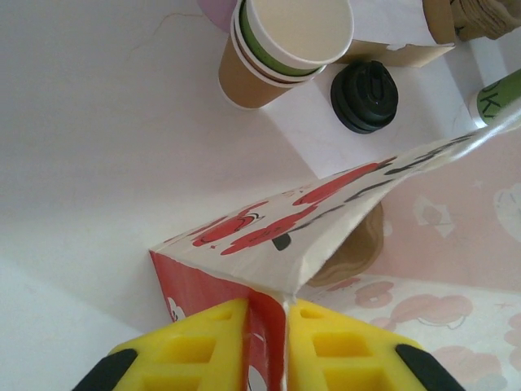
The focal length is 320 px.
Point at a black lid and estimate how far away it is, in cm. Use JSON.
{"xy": [364, 91], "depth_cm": 37.9}
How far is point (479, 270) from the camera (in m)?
0.227
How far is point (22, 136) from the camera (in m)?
0.268
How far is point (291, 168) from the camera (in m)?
0.365
